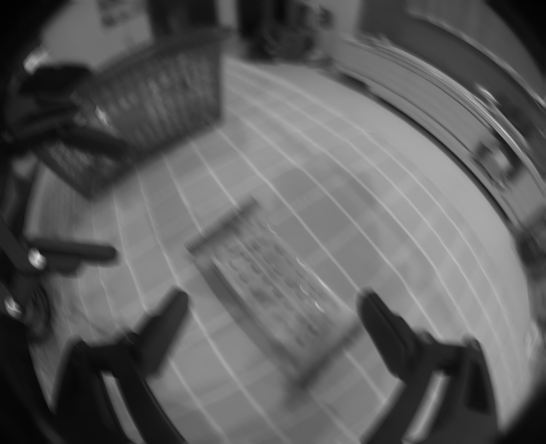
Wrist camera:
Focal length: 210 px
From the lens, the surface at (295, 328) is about 0.129 m away.
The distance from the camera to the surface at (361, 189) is 0.192 m.
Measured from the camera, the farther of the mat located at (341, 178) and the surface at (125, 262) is the mat located at (341, 178).
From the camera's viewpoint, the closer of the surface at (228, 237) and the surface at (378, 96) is the surface at (228, 237).
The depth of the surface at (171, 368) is 0.121 m.
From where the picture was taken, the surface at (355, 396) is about 0.111 m away.
